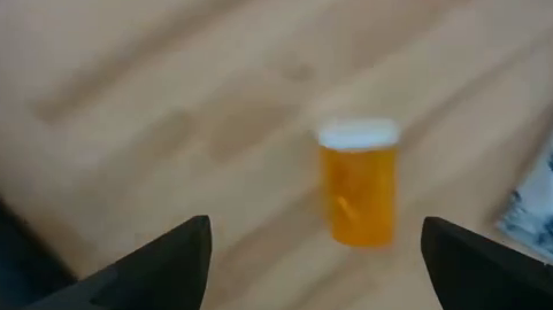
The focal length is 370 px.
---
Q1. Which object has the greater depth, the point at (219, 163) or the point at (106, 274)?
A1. the point at (219, 163)

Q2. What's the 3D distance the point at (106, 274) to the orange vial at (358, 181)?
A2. around 17.7 cm

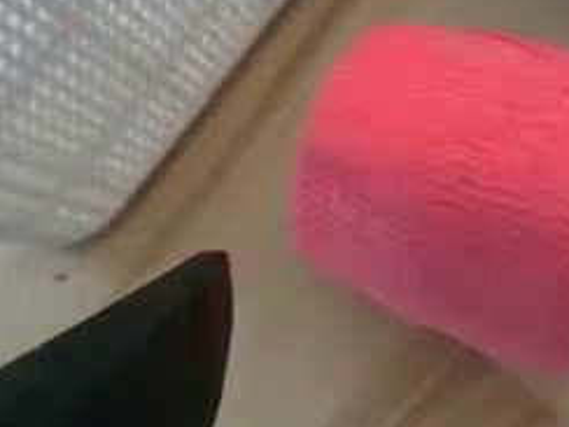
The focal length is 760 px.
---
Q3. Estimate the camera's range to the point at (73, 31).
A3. around 13.2 cm

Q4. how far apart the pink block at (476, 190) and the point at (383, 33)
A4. around 3.4 cm

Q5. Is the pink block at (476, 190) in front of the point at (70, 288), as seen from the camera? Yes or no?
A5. yes

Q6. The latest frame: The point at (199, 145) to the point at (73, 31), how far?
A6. around 4.7 cm

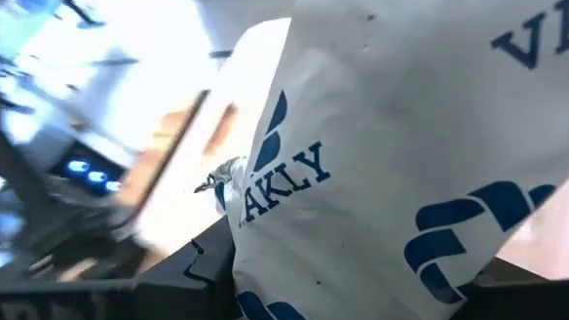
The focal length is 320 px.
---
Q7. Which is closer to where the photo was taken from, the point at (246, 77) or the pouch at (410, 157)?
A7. the pouch at (410, 157)

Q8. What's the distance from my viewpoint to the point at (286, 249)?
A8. around 6.3 cm

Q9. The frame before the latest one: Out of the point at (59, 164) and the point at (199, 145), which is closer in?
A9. the point at (59, 164)

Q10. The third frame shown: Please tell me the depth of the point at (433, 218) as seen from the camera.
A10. around 5.2 cm

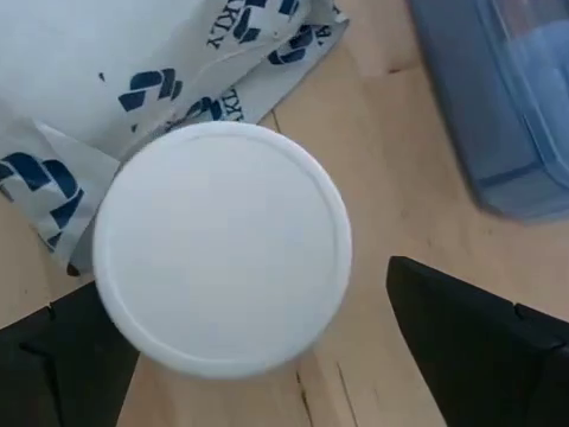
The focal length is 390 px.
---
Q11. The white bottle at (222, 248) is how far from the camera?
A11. around 5.9 cm

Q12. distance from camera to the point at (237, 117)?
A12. around 12.3 cm

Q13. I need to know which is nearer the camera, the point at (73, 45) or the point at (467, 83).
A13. the point at (73, 45)

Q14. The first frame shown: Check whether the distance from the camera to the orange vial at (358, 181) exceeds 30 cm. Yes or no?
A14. no

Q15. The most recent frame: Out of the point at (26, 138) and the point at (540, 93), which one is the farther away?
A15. the point at (540, 93)

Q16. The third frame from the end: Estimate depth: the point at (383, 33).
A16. around 12.2 cm

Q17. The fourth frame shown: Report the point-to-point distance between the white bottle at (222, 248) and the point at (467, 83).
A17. around 9.7 cm

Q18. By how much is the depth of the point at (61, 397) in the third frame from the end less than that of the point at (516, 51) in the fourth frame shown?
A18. 3.4 cm

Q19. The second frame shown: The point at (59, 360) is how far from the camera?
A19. around 7.6 cm

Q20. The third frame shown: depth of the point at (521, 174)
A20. around 4.5 cm

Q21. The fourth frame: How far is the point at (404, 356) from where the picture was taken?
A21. around 11.3 cm

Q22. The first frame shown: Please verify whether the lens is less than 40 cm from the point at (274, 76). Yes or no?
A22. yes

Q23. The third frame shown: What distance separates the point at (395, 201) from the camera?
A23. around 5.4 cm

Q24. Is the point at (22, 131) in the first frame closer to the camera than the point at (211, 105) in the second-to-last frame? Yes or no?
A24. yes

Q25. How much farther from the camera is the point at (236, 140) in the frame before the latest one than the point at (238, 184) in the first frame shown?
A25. 16.1 cm

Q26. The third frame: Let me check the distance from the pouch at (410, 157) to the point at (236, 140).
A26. around 34.7 cm

